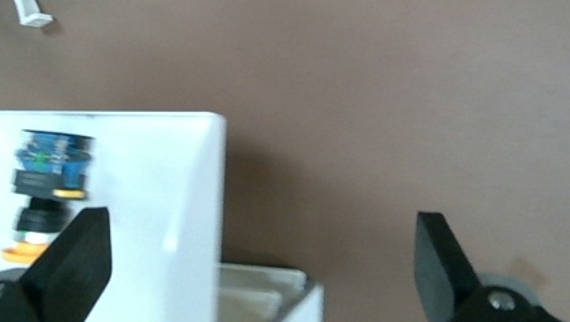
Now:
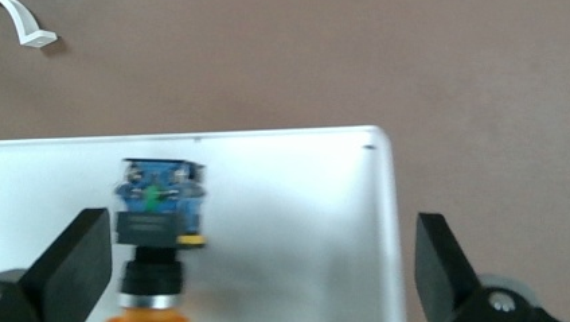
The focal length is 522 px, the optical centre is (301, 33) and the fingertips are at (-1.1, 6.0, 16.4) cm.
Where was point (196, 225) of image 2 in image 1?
[79, 183]
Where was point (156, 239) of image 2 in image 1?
[38, 191]
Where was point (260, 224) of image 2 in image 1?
[131, 185]
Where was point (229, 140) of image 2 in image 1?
[114, 118]
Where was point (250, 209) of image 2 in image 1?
[123, 173]
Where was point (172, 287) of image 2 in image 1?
[52, 228]
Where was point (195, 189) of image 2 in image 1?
[74, 155]
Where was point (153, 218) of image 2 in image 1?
[37, 176]
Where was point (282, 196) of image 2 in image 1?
[146, 164]
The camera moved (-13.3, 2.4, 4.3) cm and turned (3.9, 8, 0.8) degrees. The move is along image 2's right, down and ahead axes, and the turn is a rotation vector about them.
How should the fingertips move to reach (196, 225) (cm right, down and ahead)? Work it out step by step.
Match in image 1: (79, 183)
Lens distortion: small
Without the rotation = (79, 183) rotated by (-3.9, -8, -0.8) degrees = (-17, 239)
Shift in x = -17 - 196 = -213 px
Pixels from centre = -17 - 301 = -318 px
Depth = (focal length * move right - pixels from centre * move ahead) / shift = (522 * (-13.3) - (-318) * 4.3) / (-213) = (-6942.6 - (-1367.4)) / (-213) = -5575.2 / (-213) = 26.2 cm
Right of the camera = (x - centre x) * depth / focal length = (196 - 301) * 26.2 / 522 = -5.3 cm
Down from the camera = (y - centre y) * depth / focal length = (225 - 33) * 26.2 / 522 = 9.6 cm
Offset = (right, down, depth) - fingertips = (-5.3, 9.6, 26.2) - (-1.1, 6.0, 16.4) = (-4.2, 3.6, 9.8) cm
If I closed now, would that point be between the fingertips? no
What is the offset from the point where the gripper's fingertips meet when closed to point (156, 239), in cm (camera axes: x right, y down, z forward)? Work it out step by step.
Match in image 1: (38, 191)
Lens distortion: small
Without the rotation = (38, 191) rotated by (-3.9, -8, -0.8) degrees = (-67, 251)
Shift in x = -67 - 156 = -223 px
Pixels from centre = -67 - 301 = -368 px
Depth = (focal length * move right - pixels from centre * move ahead) / shift = (522 * (-13.3) - (-368) * 4.3) / (-223) = (-6942.6 - (-1582.4)) / (-223) = -5360.2 / (-223) = 24.0 cm
Right of the camera = (x - centre x) * depth / focal length = (156 - 301) * 24.0 / 522 = -6.7 cm
Down from the camera = (y - centre y) * depth / focal length = (239 - 33) * 24.0 / 522 = 9.5 cm
Offset = (right, down, depth) - fingertips = (-6.7, 9.5, 24.0) - (-1.1, 6.0, 16.4) = (-5.6, 3.5, 7.6) cm
If I closed now, would that point be between the fingertips? no
